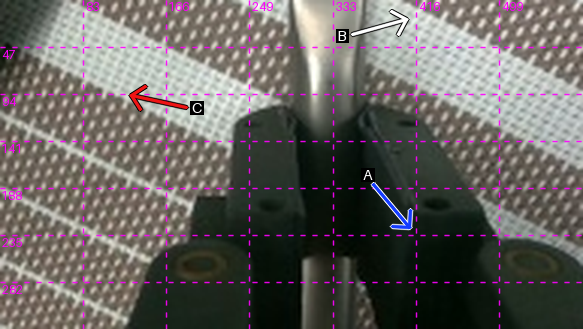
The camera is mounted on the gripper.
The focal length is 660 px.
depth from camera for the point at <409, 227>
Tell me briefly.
Roughly 2.9 inches from the viewpoint.
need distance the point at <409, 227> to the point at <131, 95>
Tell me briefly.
Estimated: 2.5 inches.
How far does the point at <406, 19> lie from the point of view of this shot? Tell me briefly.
The camera is 4.3 inches from the point at <406, 19>.
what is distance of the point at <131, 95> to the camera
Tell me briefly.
The depth is 4.6 inches.
